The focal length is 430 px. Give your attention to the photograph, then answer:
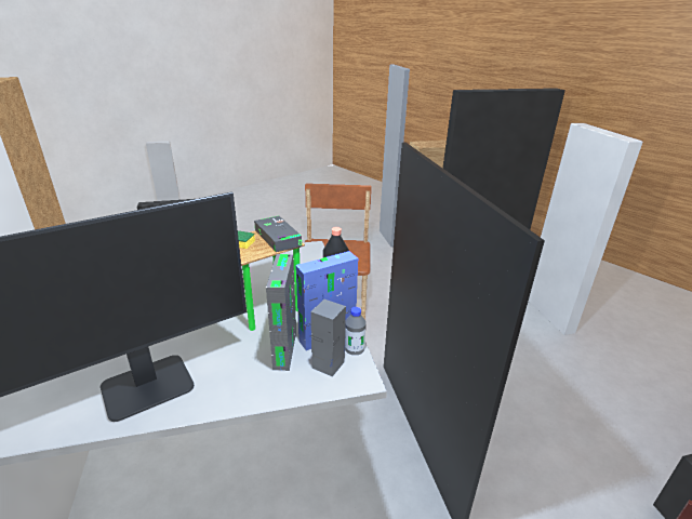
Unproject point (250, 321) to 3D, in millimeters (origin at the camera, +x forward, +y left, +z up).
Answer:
(1415, 313, -203)

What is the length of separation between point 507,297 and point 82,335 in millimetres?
1105

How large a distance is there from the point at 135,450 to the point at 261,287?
107.5cm

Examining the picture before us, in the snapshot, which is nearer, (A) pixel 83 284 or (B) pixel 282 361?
(A) pixel 83 284

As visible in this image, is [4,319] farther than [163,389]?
No

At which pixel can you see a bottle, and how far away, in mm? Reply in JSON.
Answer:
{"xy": [355, 333], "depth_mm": 1298}

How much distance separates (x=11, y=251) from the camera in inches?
34.84

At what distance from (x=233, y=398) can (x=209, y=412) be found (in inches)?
2.79

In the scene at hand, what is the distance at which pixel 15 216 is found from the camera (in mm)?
1572

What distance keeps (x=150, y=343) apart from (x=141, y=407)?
0.17 m

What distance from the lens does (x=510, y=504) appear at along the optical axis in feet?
5.99

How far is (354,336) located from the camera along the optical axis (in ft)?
4.28

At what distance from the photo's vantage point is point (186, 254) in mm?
1106

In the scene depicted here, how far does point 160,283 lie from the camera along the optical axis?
43.26 inches

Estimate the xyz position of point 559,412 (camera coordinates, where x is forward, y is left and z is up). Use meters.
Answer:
(2.259, -1.114, -0.798)

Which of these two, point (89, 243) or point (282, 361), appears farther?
point (282, 361)

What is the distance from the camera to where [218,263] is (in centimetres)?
117.0

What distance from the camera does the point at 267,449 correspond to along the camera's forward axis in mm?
2033

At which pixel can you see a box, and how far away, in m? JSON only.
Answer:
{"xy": [281, 311], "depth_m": 1.171}
